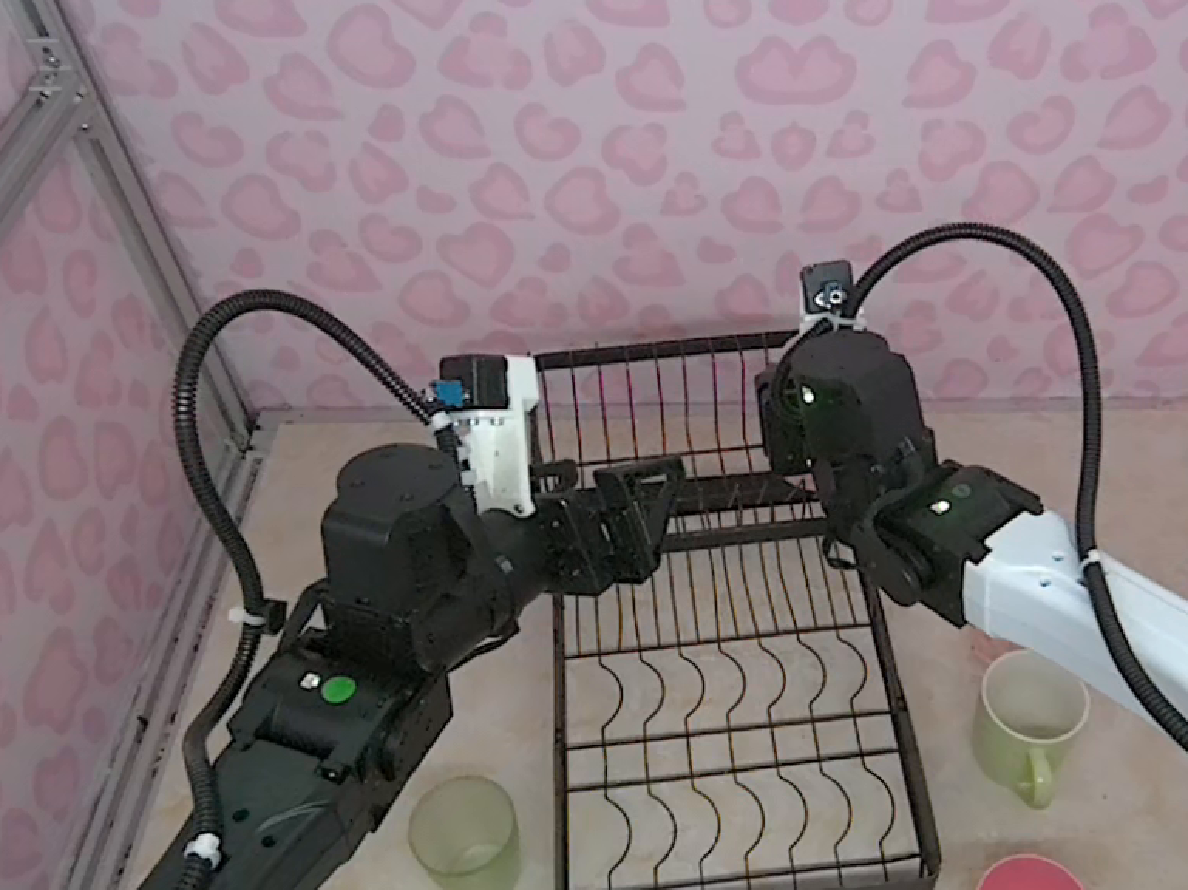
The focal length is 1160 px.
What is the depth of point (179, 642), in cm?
109.0
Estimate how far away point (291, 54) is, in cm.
96.3
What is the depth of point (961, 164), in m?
1.048
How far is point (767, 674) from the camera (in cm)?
101.4
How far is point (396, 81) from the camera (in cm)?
97.9
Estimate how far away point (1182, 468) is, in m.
1.193
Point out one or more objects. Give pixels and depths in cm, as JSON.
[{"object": "aluminium frame diagonal bar", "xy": [44, 122], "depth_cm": 88.6}]
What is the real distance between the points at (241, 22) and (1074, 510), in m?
0.771
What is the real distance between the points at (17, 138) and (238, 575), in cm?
51.6
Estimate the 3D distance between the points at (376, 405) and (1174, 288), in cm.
84.4
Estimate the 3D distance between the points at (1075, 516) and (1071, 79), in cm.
53.8
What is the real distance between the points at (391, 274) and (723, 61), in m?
0.392
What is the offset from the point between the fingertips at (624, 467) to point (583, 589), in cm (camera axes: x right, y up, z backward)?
-1.6, -7.2, 8.2
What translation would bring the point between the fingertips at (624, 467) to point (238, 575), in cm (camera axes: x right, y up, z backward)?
-18.1, -6.0, 15.5
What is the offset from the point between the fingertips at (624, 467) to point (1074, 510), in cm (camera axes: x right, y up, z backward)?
25.1, -2.8, 12.2
